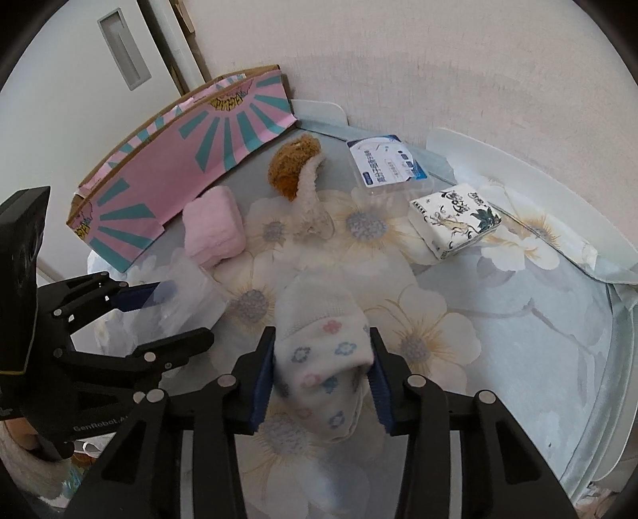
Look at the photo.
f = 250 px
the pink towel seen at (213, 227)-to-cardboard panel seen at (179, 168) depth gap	3.7 cm.
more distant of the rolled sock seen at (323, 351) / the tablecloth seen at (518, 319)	The tablecloth.
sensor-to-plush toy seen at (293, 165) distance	17.3 cm.
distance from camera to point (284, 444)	10.7 cm.
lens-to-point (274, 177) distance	18.1 cm.
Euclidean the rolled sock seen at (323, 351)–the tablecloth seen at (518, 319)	12.3 cm.
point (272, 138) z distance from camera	25.6 cm.
